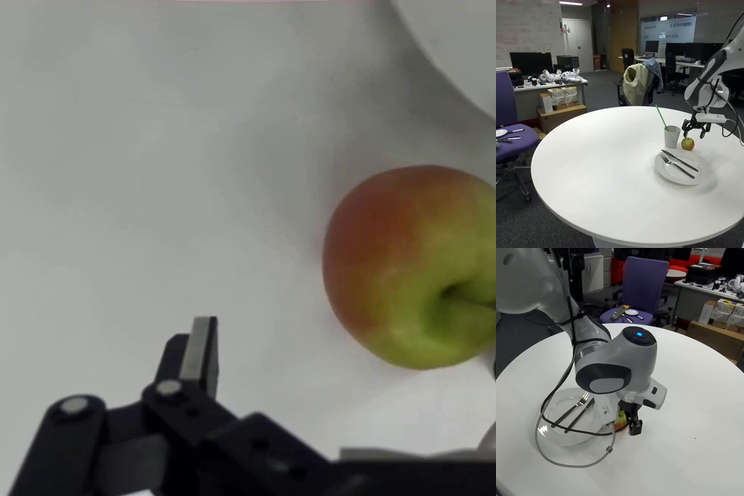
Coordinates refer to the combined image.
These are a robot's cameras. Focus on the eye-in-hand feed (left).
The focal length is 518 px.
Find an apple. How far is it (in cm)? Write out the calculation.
Position in the image: (419, 264)
Endpoints: (363, 346), (483, 181)
Size in pixels = sqrt((483 - 363)^2 + (346 - 181)^2) = 204 px
True size ≈ 6.3 cm
Depth = focal length * true size / size in pixels = 518 * 6.3 / 204 = 16.0 cm
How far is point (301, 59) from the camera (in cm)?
18.6
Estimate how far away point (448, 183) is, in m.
0.16
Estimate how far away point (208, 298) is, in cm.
21.7
